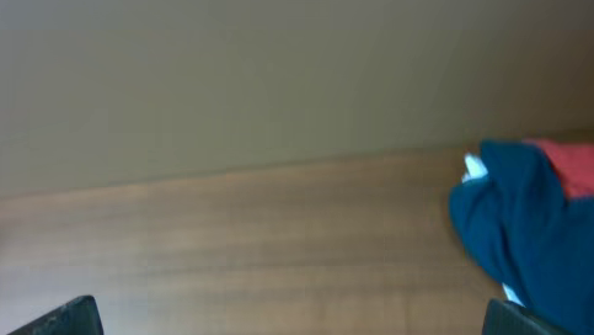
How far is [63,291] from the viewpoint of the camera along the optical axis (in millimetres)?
594

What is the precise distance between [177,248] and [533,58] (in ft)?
2.031

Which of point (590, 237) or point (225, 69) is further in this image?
point (225, 69)

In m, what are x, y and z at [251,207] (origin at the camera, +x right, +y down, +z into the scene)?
(-0.076, 0.067, 0.668)

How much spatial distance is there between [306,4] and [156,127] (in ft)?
1.083

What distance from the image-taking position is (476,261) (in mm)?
515

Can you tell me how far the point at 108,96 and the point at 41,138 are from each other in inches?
6.71

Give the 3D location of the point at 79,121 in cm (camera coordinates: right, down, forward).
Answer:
(-37.0, -7.8, 68.0)

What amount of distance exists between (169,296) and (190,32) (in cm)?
37.4

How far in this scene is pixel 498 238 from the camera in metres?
0.495

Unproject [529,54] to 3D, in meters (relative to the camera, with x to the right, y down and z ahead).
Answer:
(0.350, -0.170, 0.595)

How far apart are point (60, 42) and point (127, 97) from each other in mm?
118

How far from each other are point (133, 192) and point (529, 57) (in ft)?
2.341

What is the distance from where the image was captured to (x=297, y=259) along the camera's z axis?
0.568m

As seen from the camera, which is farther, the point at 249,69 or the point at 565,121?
the point at 565,121

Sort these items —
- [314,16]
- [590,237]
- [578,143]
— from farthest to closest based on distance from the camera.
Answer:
[578,143]
[314,16]
[590,237]

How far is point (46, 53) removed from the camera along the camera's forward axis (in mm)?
596

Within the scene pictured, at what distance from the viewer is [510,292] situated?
1.539ft

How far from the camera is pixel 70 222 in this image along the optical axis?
2.358ft

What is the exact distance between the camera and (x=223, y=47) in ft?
1.933

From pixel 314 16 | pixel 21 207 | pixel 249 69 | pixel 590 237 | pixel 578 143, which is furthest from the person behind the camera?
pixel 21 207

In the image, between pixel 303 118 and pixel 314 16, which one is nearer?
pixel 314 16

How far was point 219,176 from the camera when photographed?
74.9 centimetres
